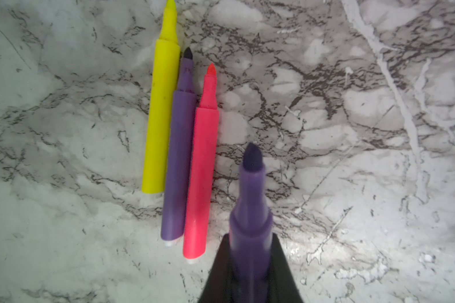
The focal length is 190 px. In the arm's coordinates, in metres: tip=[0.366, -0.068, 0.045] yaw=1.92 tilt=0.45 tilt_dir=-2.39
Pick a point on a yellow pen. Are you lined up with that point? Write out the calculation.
Yellow pen: at (161, 101)
Where the gripper would land: (247, 242)
Offset right in the picture ~ -0.060 m
Offset up in the picture ~ 0.068 m
Picture right, in the arm's axes = (cos(yaw), sin(yaw)) = (cos(1.92), sin(1.92)) = (-0.342, 0.940)
Picture up, in the arm's axes = (-sin(yaw), cos(yaw)) = (-0.940, -0.342)
Move = offset right * picture right + offset up * picture up = -0.060 * (-0.342, 0.940) + 0.068 * (-0.940, -0.342) = (-0.043, -0.080) m
Target = tip + move = (0.366, -0.068) + (-0.043, -0.080) = (0.323, -0.148) m
Length of the move = sqrt((-0.043)**2 + (-0.080)**2) = 0.091 m
Lined up (within 0.02 m)? 0.091 >= 0.02, so no
